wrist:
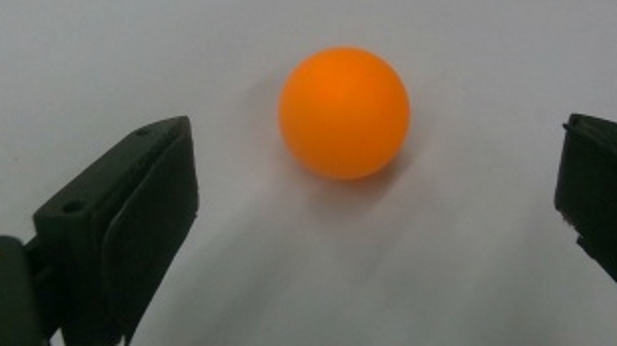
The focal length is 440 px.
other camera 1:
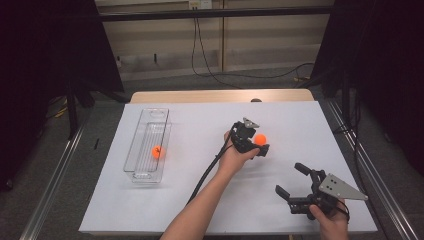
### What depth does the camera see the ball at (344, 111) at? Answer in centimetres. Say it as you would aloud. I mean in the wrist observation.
Twelve centimetres.

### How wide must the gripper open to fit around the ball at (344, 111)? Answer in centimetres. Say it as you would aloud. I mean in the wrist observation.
Four centimetres.

